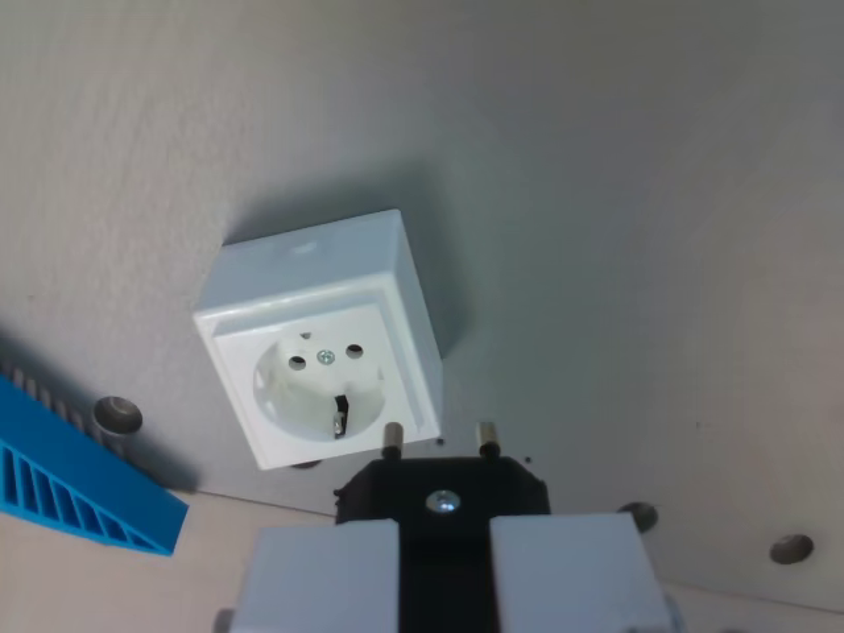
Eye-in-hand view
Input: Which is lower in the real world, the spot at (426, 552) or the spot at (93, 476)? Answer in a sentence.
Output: The spot at (93, 476) is lower.
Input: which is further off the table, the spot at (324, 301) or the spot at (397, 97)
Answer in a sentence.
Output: The spot at (324, 301) is higher.
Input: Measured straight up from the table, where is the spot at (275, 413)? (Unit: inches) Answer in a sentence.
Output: It's 1.9 inches up.
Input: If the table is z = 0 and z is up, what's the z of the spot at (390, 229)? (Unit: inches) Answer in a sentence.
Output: Its height is 0.6 inches.
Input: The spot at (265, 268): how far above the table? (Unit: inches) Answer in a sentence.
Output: Its height is 1.0 inches.
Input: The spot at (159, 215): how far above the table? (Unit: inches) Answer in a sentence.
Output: It's 0.0 inches up.
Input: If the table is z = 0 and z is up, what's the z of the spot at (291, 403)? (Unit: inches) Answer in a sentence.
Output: Its height is 1.6 inches.
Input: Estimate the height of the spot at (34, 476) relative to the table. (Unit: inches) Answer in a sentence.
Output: It's 1.2 inches up.
